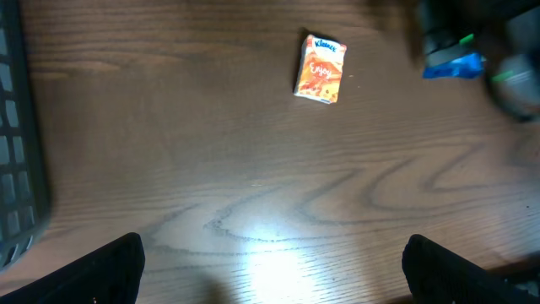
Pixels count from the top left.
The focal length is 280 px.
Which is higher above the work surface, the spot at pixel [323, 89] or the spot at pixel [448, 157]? The spot at pixel [323, 89].
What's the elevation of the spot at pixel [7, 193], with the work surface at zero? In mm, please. Approximately 75 millimeters.
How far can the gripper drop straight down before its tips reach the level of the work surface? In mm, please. Approximately 265 millimeters.
